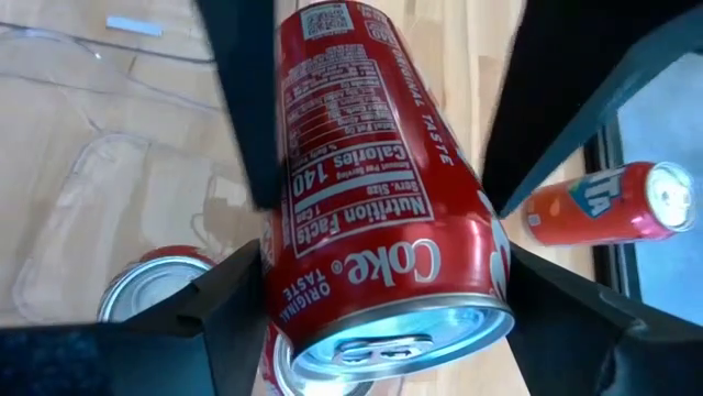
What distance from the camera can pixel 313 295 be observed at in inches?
2.99

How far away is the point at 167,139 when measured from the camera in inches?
11.56

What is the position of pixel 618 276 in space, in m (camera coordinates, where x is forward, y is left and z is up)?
(0.398, -0.292, -0.083)

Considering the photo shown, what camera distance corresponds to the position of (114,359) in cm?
4.1

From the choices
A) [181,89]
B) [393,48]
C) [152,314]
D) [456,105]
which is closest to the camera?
[152,314]

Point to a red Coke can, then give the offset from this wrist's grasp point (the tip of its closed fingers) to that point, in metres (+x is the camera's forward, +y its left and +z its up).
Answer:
(379, 187), offset (-0.030, 0.005, 0.022)

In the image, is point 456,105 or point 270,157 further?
point 456,105

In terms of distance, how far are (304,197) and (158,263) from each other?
4.37 inches

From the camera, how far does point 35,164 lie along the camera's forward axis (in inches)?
10.36

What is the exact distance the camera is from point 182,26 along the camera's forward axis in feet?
1.035

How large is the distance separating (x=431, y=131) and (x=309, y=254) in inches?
1.76

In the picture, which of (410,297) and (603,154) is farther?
(603,154)

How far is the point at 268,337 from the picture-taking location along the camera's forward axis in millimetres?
90

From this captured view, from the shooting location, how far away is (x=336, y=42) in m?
0.108

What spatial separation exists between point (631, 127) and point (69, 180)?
0.613m

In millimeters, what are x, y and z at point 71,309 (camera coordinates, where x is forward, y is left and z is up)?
(253, 201, -76)

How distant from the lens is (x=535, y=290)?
0.259ft

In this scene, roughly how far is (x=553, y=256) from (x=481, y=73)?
0.713 feet
